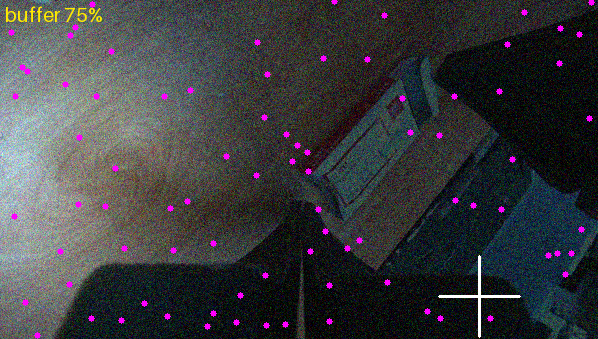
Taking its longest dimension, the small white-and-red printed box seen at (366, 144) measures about 8.7 cm.
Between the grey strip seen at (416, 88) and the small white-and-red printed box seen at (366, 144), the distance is 4.2 cm.
